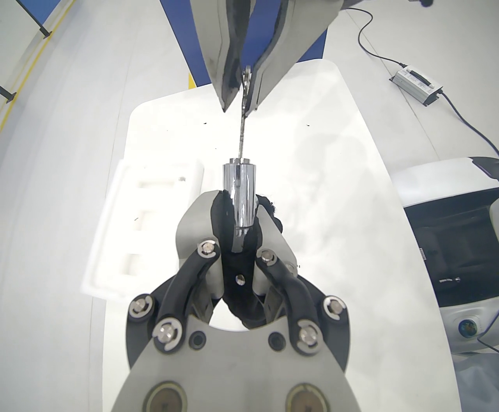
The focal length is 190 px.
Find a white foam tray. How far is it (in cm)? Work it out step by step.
Position in the image: (134, 256)
Edge pixels: (122, 302), (161, 164)
Size in pixels = √((161 - 122)² + (302 - 164)²) = 143 px
Real size ≈ 28.7 cm
Depth = focal length · real size / size in pixels = 190 · 28.7 / 143 = 38.1 cm
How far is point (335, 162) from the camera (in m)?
0.384
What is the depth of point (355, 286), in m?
0.304
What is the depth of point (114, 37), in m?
1.942
